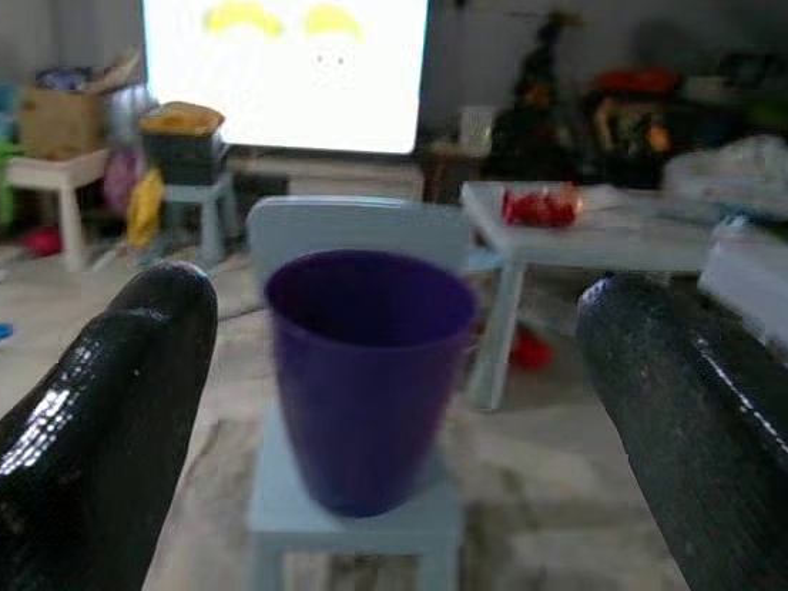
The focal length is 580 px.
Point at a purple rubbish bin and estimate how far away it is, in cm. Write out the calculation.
Pixel: (372, 326)
Edge pixels: (363, 251), (399, 503)
Apparent size = sqrt((399 - 363)**2 + (503 - 251)**2) = 255 px
Real size ~ 37.0 cm
Depth = focal length * real size / apparent size = 580 * 37.0 / 255 = 84.2 cm
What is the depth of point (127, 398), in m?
0.07
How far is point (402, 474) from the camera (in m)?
0.81
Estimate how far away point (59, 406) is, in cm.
6.1
